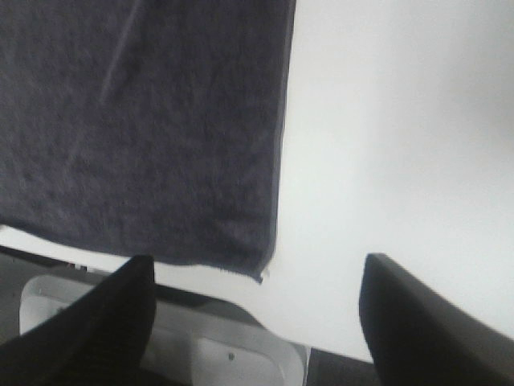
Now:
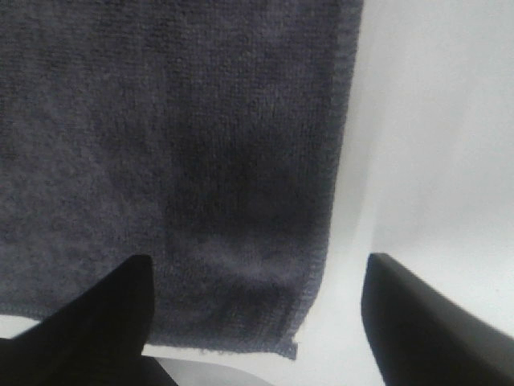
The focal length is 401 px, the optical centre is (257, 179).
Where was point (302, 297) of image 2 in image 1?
[266, 266]
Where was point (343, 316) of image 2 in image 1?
[289, 284]
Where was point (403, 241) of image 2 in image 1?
[311, 240]
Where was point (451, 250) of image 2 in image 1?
[333, 246]
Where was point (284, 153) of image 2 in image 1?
[258, 194]
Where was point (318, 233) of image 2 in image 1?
[273, 232]
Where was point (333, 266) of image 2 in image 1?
[282, 252]
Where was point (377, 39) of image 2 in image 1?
[288, 152]
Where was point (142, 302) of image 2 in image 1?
on the gripper
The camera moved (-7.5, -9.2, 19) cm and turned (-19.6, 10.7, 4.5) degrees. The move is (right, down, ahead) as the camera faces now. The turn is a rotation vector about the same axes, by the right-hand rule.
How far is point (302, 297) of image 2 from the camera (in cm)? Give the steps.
In image 1: (266, 266)
Lens distortion: small
Without the rotation = (266, 266) rotated by (19.6, -10.7, -4.5) degrees = (192, 129)
Disparity in y = 129 − 297 = -168 px
Pixels from centre = 129 − 179 = -50 px
Depth = (focal length × move down − pixels from centre × move ahead) / disparity = (401 × (-9.2) − (-50) × 19) / (-168) = (-3689.2 − (-950)) / (-168) = -2739.2 / (-168) = 16.3 cm
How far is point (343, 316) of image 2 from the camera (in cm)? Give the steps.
In image 1: (289, 284)
Lens distortion: small
Without the rotation = (289, 284) rotated by (19.6, -10.7, -4.5) degrees = (216, 144)
Disparity in y = 144 − 316 = -172 px
Pixels from centre = 144 − 179 = -35 px
Depth = (focal length × move down − pixels from centre × move ahead) / disparity = (401 × (-9.2) − (-35) × 19) / (-172) = (-3689.2 − (-665)) / (-172) = -3024.2 / (-172) = 17.6 cm
